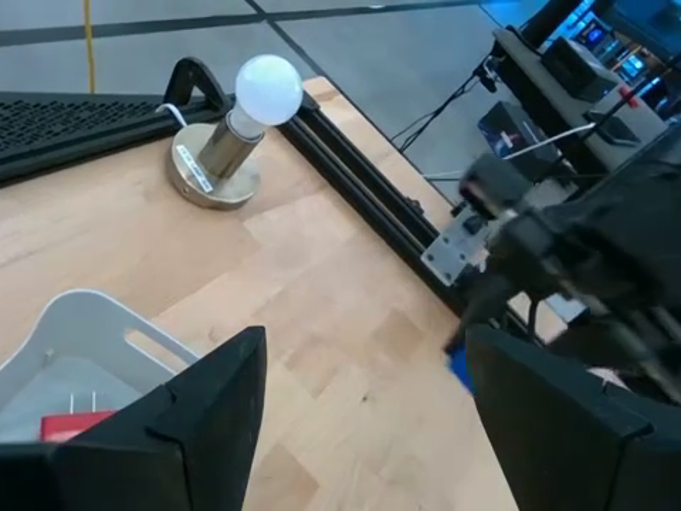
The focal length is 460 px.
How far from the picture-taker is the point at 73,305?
26.6cm

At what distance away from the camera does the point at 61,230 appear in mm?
366

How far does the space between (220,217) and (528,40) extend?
77.2 centimetres

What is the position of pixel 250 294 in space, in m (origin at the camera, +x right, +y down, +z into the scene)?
(-0.086, 0.037, 0.430)

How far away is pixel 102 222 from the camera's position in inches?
15.33

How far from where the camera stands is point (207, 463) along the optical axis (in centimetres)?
6.7

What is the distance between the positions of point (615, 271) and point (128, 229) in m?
0.37

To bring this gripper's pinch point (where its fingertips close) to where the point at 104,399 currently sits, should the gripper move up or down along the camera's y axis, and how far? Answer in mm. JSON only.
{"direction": "down", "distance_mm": 80}

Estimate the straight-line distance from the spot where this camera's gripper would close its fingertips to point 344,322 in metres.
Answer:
0.36

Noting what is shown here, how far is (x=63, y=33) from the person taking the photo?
164.4 centimetres

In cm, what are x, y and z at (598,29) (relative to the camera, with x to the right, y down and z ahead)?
(48.4, -42.7, 88.4)

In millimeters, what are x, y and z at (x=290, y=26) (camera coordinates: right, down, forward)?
(-295, -1326, 2651)

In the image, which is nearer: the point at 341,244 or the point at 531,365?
the point at 531,365

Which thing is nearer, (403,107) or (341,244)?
(341,244)

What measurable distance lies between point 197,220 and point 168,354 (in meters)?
0.15

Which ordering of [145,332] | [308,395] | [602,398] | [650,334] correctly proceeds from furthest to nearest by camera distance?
[308,395], [145,332], [650,334], [602,398]

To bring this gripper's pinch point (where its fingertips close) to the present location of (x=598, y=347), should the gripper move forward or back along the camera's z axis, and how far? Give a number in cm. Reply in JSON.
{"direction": "forward", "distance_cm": 14.5}

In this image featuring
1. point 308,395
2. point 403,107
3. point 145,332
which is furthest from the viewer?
point 403,107

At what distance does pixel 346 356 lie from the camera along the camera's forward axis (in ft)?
1.47

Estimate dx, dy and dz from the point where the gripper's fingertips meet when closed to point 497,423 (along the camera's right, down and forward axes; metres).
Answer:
(0.025, 0.013, -0.018)

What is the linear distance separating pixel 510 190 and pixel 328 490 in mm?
268

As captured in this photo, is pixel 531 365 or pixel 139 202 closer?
pixel 531 365

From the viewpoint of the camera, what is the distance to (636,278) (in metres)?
0.23

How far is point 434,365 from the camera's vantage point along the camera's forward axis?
0.51 meters

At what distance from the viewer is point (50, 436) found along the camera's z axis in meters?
0.26

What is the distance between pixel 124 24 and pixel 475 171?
2.15 m

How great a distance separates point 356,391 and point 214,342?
5.56 inches
